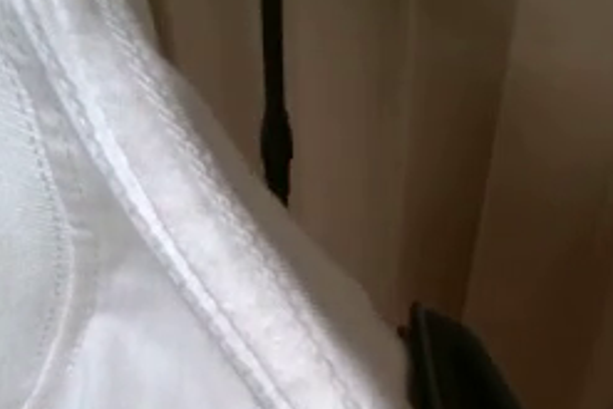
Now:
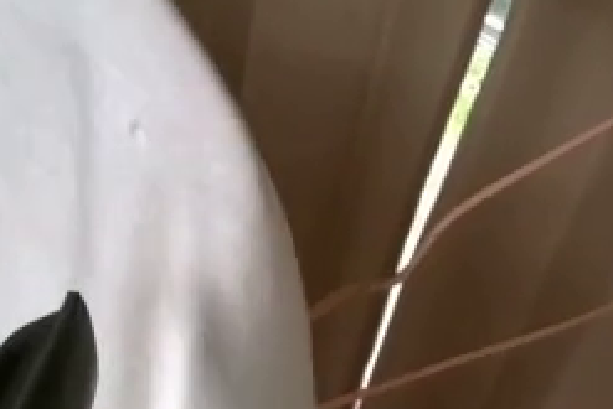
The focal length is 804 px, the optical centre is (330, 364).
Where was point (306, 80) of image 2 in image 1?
[571, 90]
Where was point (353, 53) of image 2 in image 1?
out of view
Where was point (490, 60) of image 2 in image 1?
out of view
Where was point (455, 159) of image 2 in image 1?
out of view
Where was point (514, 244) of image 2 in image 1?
out of view
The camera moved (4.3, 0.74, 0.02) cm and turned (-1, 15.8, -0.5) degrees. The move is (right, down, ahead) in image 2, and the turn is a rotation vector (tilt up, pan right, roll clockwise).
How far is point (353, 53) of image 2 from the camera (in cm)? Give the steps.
In image 1: out of view, so can't triangulate
Depth ≈ 79.9 cm
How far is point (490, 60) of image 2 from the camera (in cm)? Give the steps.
In image 1: out of view, so can't triangulate
Depth ≈ 67.1 cm
